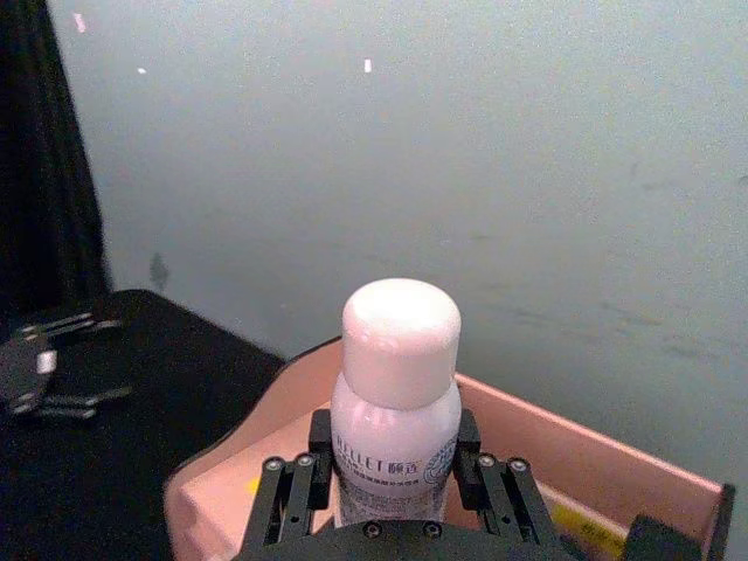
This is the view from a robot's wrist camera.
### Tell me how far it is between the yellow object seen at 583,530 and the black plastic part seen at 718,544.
5.7 cm

